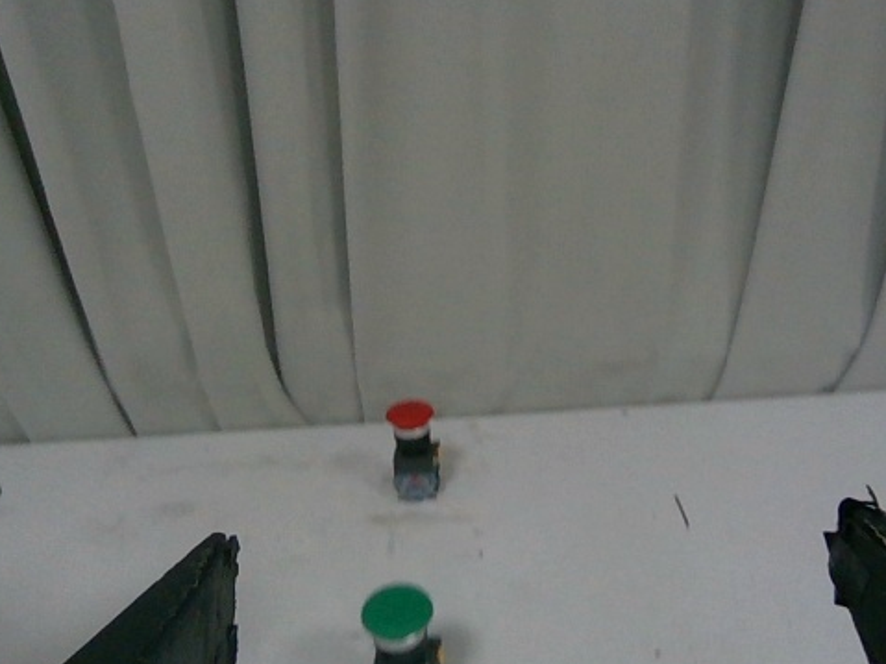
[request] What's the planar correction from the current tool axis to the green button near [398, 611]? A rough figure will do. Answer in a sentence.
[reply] The alignment correction needed for the green button near [398, 611] in gripper coordinates is 3cm to the left and 23cm down.
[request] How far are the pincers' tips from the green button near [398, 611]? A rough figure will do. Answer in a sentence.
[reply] Measured at the fingertips, my distance to the green button near [398, 611] is 30cm.
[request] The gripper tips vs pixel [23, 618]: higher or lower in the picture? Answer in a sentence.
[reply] The gripper tips are higher in the picture.
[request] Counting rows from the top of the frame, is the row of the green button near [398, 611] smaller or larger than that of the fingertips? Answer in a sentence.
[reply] The row number is larger for the green button near [398, 611].
